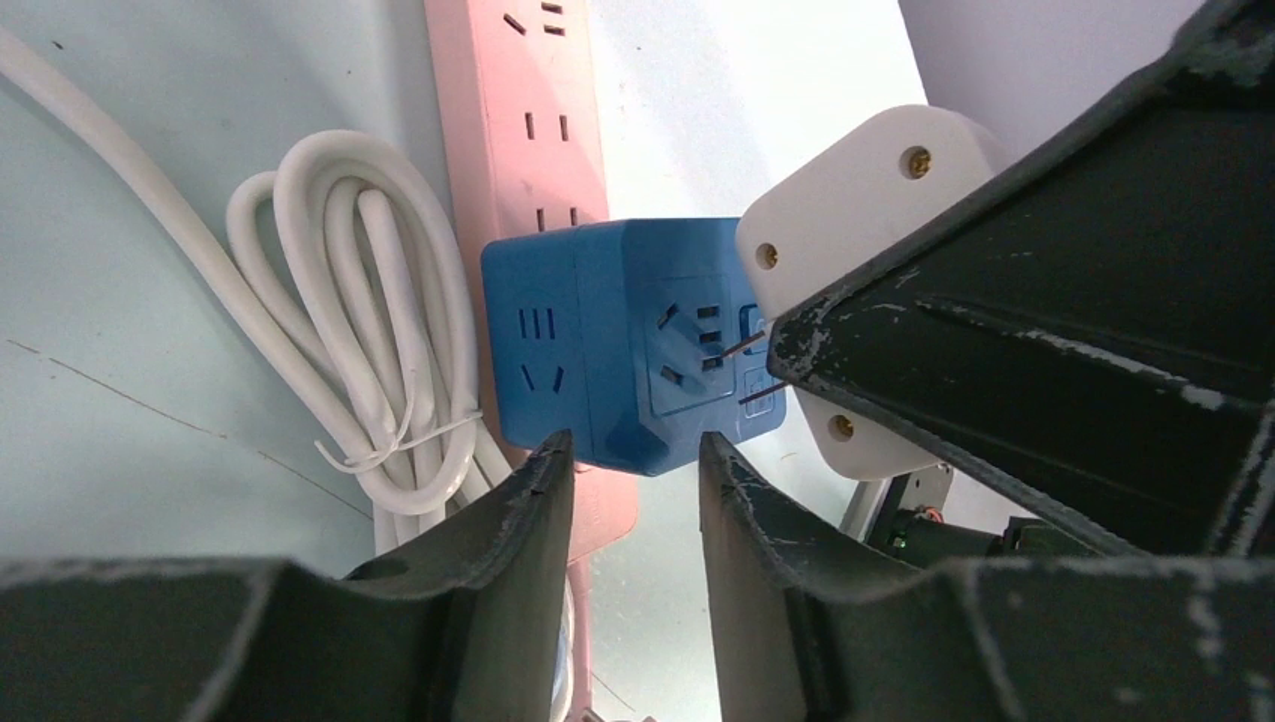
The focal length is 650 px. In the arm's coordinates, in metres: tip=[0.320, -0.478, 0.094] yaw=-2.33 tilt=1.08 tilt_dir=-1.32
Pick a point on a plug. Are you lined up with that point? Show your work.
Plug: pixel (859, 211)
Spot straight below the gripper: (635, 444)
Gap right in the picture ~ 0.014 m
Gap up in the picture ~ 0.048 m
Picture right, in the arm's axes = (cos(yaw), sin(yaw)) = (cos(-2.33), sin(-2.33)) = (-0.688, -0.725)
Picture up, in the arm's axes = (-sin(yaw), cos(yaw)) = (0.725, -0.688)
Move = gap right * picture right + gap up * picture up = 0.014 * (-0.688, -0.725) + 0.048 * (0.725, -0.688) = (0.025, -0.043) m
Goal = tip + move = (0.320, -0.478) + (0.025, -0.043) = (0.345, -0.521) m
Length of the move = sqrt(0.025**2 + (-0.043)**2) = 0.050 m
Lined up (within 0.02 m)? 0.050 >= 0.02, so no
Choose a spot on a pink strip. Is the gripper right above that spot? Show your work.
Pink strip: pixel (517, 122)
Spot straight below the gripper: (635, 444)
Gap right in the picture ~ 0.005 m, ignoring height (the point only appears left of the landing spot because of the viewpoint)
Gap up in the picture ~ 0.088 m
Picture right, in the arm's axes = (cos(yaw), sin(yaw)) = (cos(-2.33), sin(-2.33)) = (-0.688, -0.725)
Picture up, in the arm's axes = (-sin(yaw), cos(yaw)) = (0.725, -0.688)
Move = gap right * picture right + gap up * picture up = 0.005 * (-0.688, -0.725) + 0.088 * (0.725, -0.688) = (0.060, -0.064) m
Goal = tip + move = (0.320, -0.478) + (0.060, -0.064) = (0.380, -0.542) m
Length of the move = sqrt(0.060**2 + (-0.064)**2) = 0.088 m
Lined up (within 0.02 m)? 0.088 >= 0.02, so no
